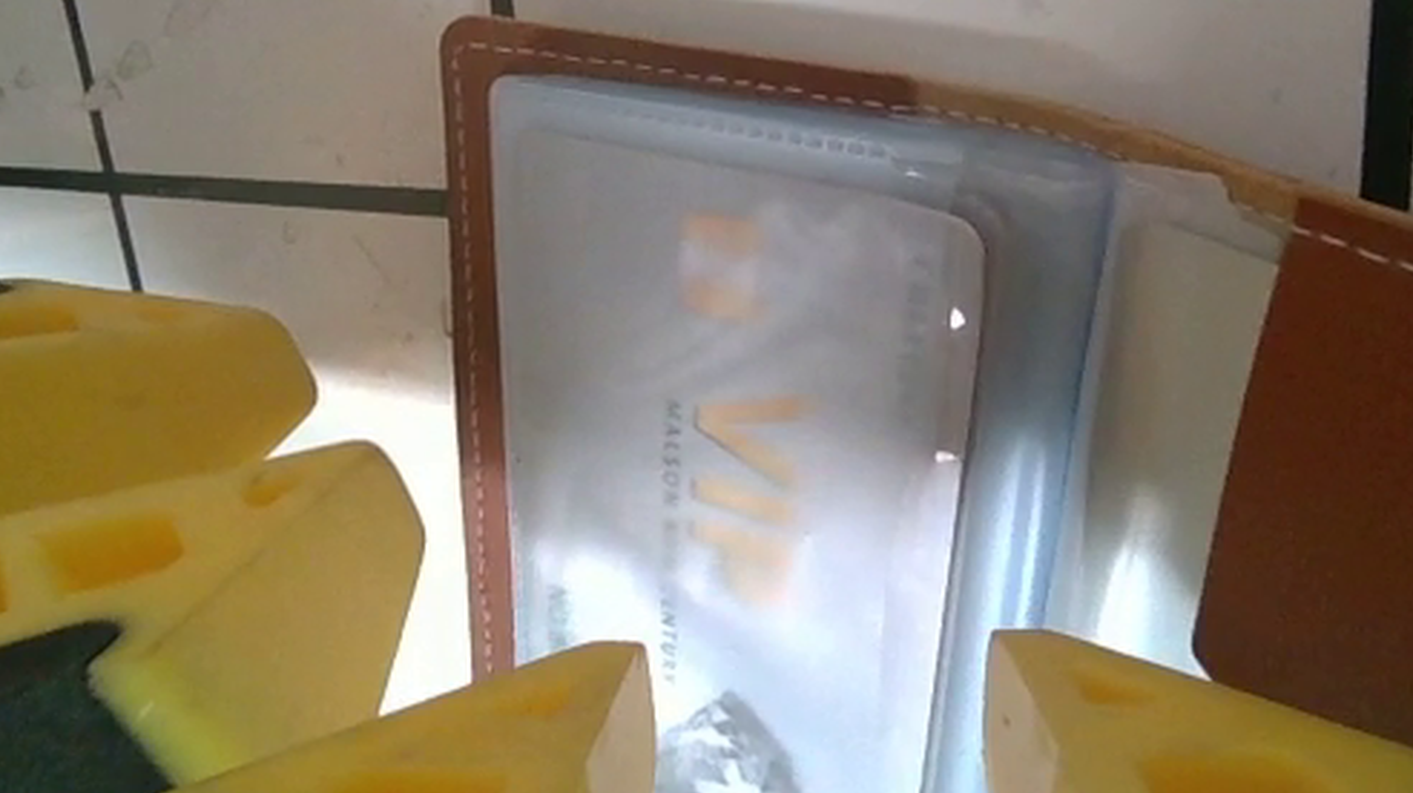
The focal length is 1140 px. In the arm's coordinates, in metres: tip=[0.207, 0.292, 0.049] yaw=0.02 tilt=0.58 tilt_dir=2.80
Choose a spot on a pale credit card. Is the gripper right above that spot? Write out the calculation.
Pale credit card: pixel (794, 409)
Where the gripper would land: (952, 558)
Offset right in the image ≈ -0.018 m
Offset up in the image ≈ 0.013 m
Image right, in the arm's axes = (cos(yaw), sin(yaw)) = (cos(0.02), sin(0.02)) = (1.000, 0.020)
Image up, in the arm's axes = (-sin(yaw), cos(yaw)) = (-0.020, 1.000)
Move = offset right * image right + offset up * image up = -0.018 * (1.000, 0.020) + 0.013 * (-0.020, 1.000) = (-0.018, 0.013) m
New position = tip + move = (0.207, 0.292) + (-0.018, 0.013) = (0.189, 0.305) m
Length of the move = sqrt((-0.018)^2 + 0.013^2) = 0.022 m
Lined up (within 0.02 m)? 0.022 >= 0.02, so no
